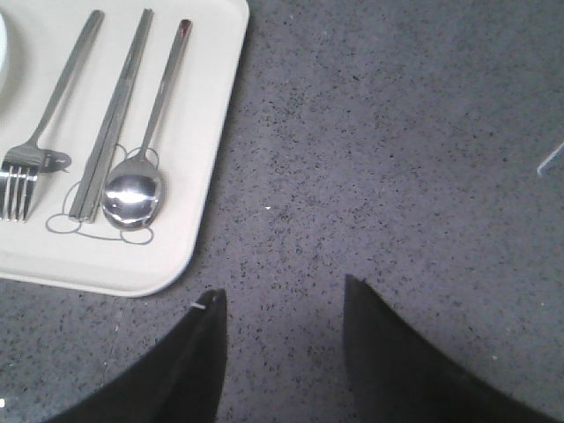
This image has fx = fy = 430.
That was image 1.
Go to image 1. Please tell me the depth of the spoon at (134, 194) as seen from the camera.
11.3 in.
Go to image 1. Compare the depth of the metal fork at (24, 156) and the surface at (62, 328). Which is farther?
The metal fork at (24, 156).
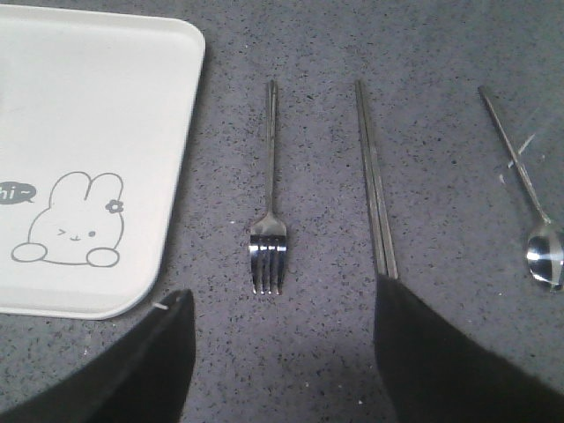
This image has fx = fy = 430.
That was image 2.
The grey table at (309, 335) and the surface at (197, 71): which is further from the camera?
The surface at (197, 71).
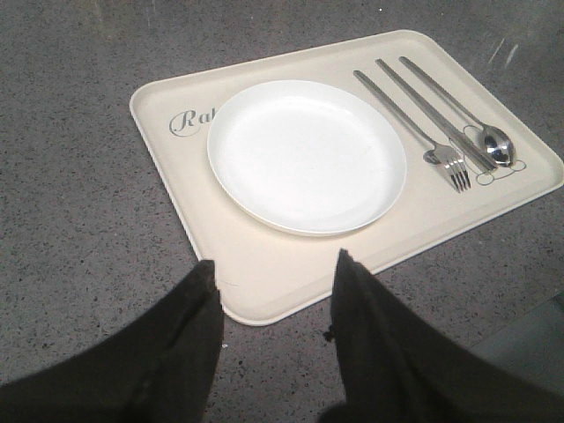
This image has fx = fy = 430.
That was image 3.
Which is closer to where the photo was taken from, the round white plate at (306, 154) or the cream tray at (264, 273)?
The cream tray.
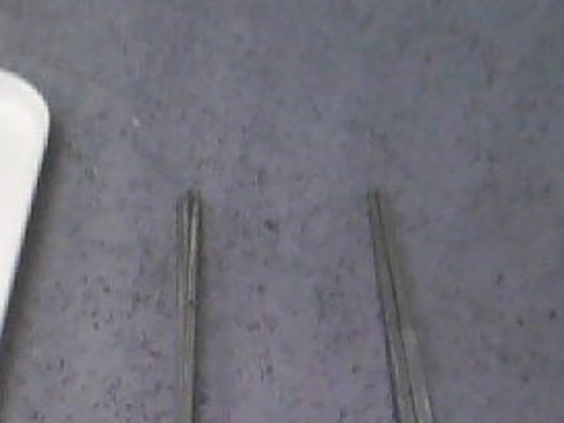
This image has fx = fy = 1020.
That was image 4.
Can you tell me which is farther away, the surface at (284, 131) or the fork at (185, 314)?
The surface at (284, 131).
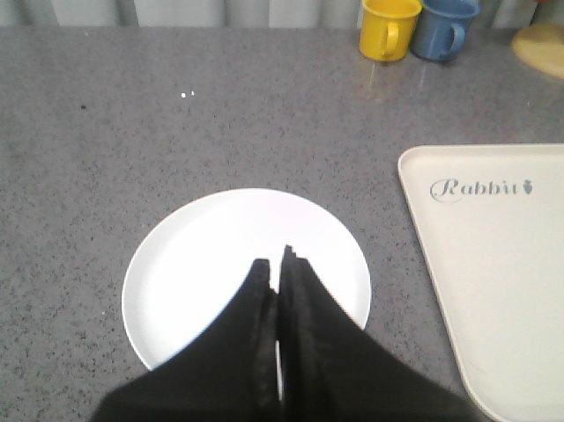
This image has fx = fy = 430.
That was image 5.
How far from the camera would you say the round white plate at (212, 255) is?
14.4 in.
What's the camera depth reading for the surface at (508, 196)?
15.9 in.
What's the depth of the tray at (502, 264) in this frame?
14.0 in.
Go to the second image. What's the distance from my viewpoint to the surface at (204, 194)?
12.3 in.
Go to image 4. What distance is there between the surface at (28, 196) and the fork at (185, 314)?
3.1 in.
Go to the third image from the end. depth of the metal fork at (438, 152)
16.9 in.
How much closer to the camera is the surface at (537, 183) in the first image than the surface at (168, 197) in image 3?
2.1 in.
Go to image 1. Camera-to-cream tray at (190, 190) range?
11.6 in.
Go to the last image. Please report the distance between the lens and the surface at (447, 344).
12.3 in.
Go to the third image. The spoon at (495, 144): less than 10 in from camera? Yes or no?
No.
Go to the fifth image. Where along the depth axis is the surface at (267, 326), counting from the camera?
3.6 in.
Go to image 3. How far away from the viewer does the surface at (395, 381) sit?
3.0 in.
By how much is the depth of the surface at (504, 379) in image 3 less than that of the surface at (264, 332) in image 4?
11.6 in.
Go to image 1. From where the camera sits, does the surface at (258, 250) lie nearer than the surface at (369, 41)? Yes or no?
Yes.
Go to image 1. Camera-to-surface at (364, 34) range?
14.4 in.
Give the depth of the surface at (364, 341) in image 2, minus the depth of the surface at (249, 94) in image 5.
-10.4 in.
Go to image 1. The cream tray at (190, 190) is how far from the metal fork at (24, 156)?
4.4 in.
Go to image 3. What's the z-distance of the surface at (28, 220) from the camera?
13.2 in.
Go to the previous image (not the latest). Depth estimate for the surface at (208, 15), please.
19.3 in.
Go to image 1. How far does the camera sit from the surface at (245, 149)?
12.3 in.
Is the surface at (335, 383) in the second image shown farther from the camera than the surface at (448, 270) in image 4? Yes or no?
No.
